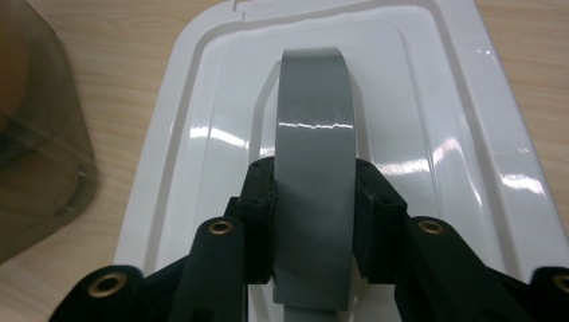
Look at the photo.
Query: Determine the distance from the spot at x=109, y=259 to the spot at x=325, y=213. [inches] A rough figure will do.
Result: 6 inches
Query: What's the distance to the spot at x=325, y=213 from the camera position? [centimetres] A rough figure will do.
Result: 8 centimetres
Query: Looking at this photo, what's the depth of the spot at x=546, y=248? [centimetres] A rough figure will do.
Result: 9 centimetres
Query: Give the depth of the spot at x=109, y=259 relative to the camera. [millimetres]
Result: 162 millimetres
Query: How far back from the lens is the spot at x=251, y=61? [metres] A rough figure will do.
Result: 0.17 metres
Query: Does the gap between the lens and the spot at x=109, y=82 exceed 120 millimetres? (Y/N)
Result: Y
